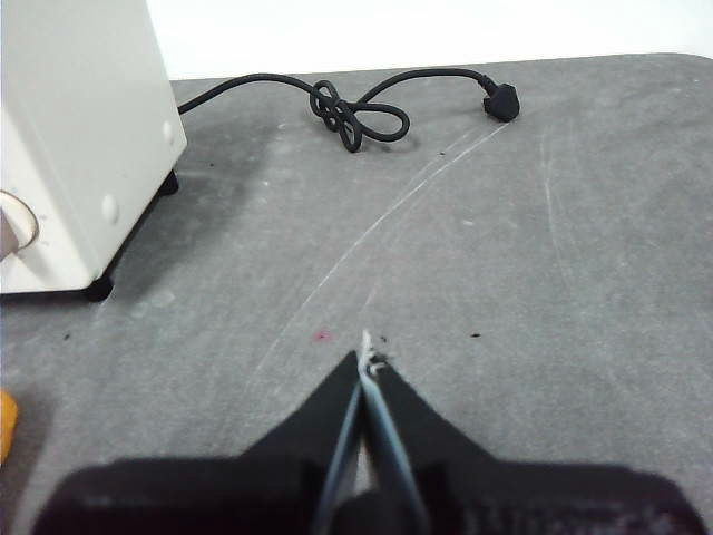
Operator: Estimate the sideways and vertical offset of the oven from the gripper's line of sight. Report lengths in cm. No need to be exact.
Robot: 16 centimetres left; 3 centimetres up
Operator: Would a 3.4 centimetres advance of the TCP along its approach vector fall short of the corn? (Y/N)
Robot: Y
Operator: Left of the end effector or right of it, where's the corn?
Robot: left
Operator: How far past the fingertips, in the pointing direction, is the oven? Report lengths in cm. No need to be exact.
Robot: 18 centimetres
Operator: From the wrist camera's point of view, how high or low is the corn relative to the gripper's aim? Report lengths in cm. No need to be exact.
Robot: 8 centimetres down
